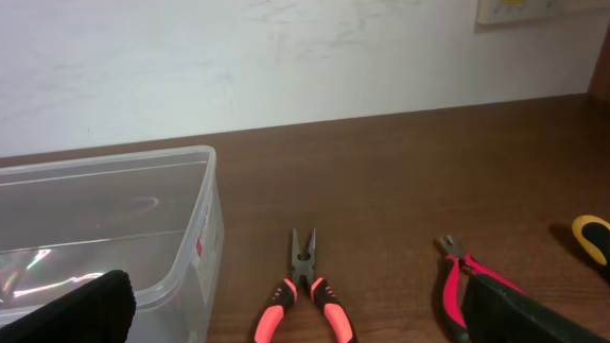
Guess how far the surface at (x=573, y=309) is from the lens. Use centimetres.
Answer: Around 27.1cm.
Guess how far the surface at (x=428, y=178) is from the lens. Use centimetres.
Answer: Around 43.8cm.
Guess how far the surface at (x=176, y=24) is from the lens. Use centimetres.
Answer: Around 51.9cm.
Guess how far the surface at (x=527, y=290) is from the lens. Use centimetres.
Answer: Around 28.8cm.
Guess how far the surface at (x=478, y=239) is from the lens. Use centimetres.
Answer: Around 34.1cm.
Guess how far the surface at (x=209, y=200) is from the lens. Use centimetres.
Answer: Around 29.1cm.
